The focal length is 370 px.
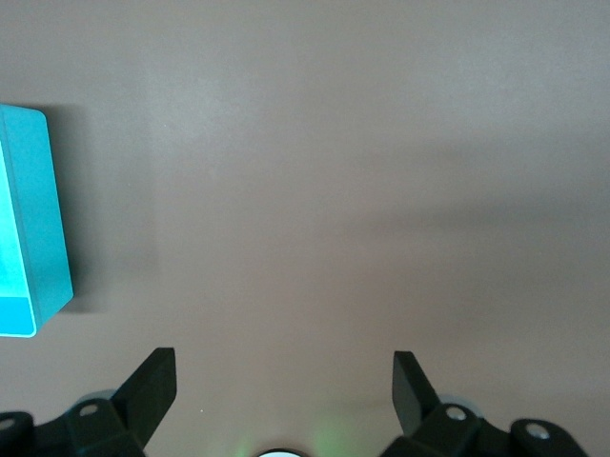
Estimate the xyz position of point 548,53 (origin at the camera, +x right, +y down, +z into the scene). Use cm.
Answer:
(32.7, -24.3, 49.8)

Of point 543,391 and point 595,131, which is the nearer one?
point 595,131

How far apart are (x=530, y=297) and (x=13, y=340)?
34.65 inches

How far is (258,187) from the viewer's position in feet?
1.823

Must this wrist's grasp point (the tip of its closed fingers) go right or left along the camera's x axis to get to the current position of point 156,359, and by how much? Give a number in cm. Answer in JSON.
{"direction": "left", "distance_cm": 4.7}

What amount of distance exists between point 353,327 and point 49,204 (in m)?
0.507

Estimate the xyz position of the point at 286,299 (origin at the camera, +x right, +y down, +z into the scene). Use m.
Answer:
(-0.035, 0.110, 0.606)

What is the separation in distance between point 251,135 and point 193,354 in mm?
386

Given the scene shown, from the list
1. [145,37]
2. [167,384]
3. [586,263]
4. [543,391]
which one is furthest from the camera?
[543,391]

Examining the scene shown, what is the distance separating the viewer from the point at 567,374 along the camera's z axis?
2.087 ft

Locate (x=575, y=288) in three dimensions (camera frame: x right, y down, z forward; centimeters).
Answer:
(43.1, 9.0, 59.1)

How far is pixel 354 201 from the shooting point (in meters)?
0.559

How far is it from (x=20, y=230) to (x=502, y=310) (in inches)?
28.53

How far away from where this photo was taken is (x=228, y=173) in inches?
21.70

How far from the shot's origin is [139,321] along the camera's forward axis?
0.623 metres

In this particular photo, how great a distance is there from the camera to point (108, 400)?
0.368 feet

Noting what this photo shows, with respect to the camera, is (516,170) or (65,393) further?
(65,393)

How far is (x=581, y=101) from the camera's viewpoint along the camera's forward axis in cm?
51.4

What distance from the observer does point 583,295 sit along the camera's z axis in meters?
0.594

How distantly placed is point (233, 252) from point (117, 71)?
0.307 meters

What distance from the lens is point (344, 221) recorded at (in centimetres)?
56.8

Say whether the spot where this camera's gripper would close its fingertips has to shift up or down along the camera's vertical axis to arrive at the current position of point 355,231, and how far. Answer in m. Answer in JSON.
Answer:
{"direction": "up", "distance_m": 0.063}

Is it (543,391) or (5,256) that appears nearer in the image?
(5,256)

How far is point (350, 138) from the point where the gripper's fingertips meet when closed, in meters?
0.425

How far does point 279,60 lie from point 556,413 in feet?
2.492

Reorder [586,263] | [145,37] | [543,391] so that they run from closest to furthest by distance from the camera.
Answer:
[145,37] → [586,263] → [543,391]

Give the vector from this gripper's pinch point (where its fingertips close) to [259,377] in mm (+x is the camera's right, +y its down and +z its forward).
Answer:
(-75, 194, 485)
